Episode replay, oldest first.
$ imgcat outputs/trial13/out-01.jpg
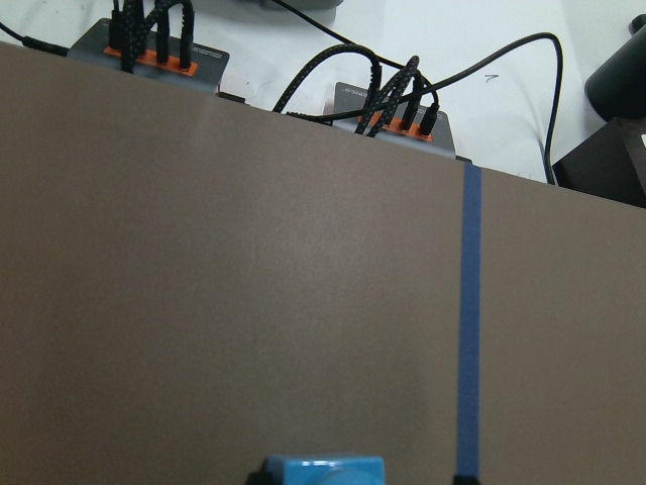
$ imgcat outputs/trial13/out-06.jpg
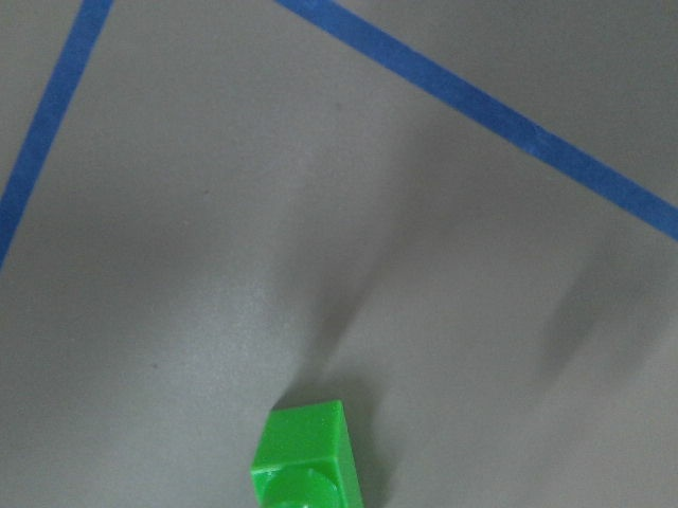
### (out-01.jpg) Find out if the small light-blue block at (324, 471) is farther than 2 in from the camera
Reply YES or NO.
YES.

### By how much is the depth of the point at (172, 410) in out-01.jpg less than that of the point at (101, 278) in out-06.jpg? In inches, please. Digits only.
1.2

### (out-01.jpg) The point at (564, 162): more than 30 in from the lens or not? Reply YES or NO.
NO.

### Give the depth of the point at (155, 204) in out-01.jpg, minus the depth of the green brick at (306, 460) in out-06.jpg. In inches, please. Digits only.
1.1

